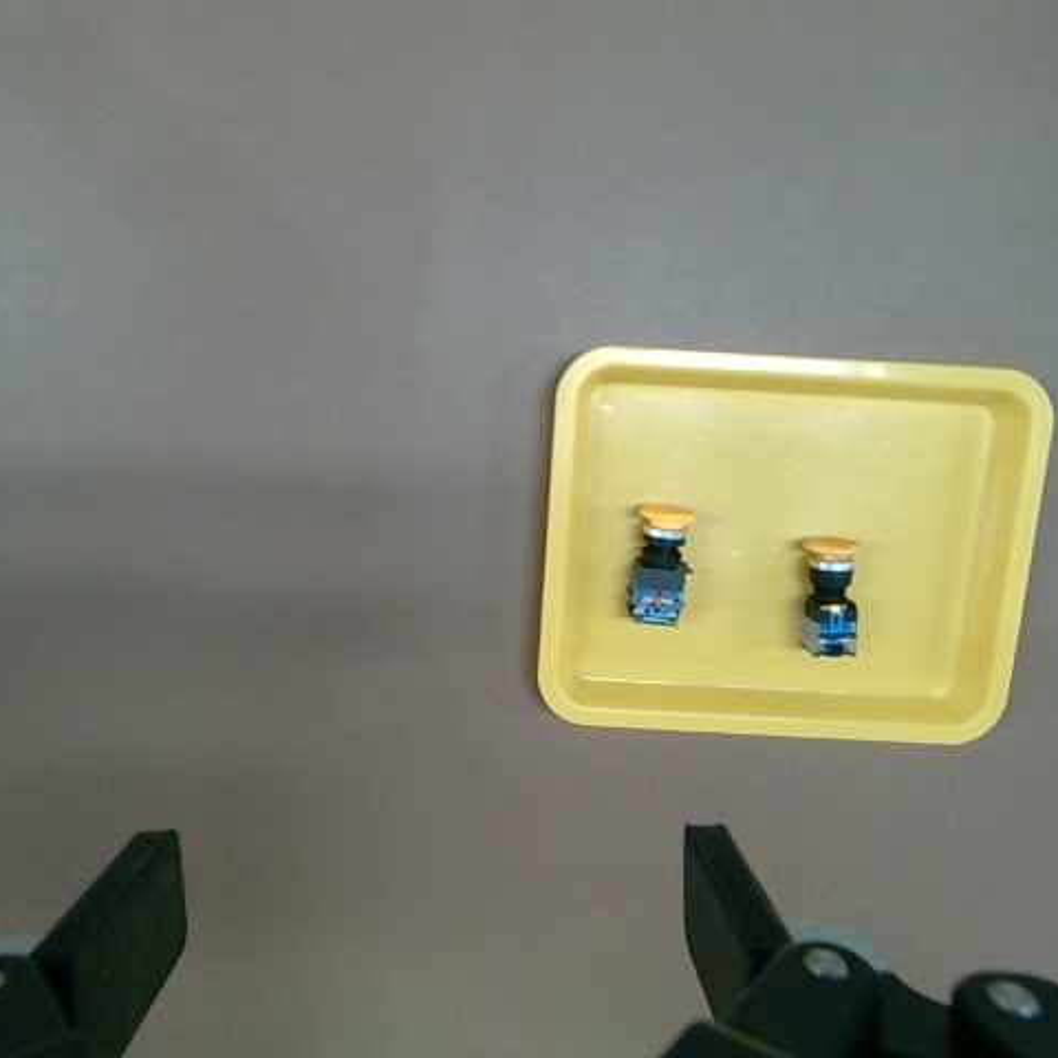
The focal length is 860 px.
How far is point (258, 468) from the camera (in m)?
0.60
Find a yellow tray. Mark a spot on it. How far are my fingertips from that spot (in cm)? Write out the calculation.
Where the fingertips would meet: pixel (433, 843), depth ≈ 16.4 cm
Yellow tray: pixel (918, 461), depth ≈ 59.5 cm
Forward = object depth − fingertip depth = 59.5 − 16.4 = 43.1 cm
Right of the fingertips ≈ 31.1 cm
Down from the fingertips ≈ -10.9 cm
Straight-line distance = √(forward² + right² + down²) = √(43.1² + 31.1² + (-10.9)²) = 54.3 cm
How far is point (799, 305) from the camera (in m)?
0.58
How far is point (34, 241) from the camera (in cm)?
57.6
